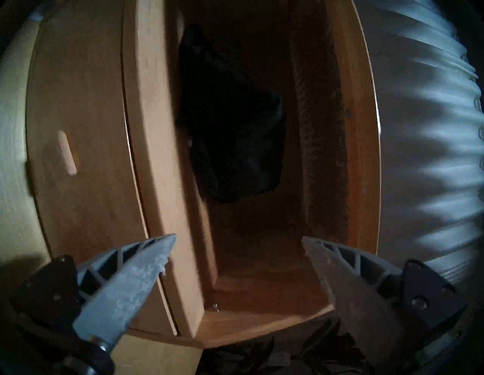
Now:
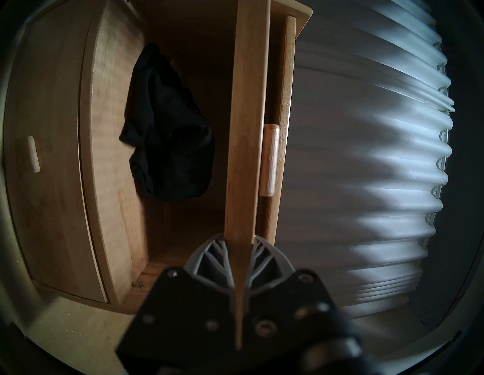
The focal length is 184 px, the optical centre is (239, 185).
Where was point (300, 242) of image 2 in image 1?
hidden
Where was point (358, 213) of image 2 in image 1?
[418, 200]
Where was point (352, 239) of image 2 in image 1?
[415, 230]
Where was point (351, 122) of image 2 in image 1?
[395, 101]
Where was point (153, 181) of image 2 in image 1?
[216, 177]
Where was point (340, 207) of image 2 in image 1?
[399, 195]
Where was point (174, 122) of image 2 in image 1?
[238, 97]
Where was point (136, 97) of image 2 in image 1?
[187, 75]
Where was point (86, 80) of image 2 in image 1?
[129, 45]
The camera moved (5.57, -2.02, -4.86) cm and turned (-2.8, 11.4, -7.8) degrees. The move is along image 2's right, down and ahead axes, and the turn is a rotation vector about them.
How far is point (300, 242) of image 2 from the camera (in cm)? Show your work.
Match in image 1: hidden, so can't triangulate
Depth by eye ≈ 121.3 cm
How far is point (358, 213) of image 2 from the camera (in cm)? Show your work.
Match in image 1: (418, 200)
Lens distortion: too large to triangulate
Depth by eye ≈ 126.2 cm
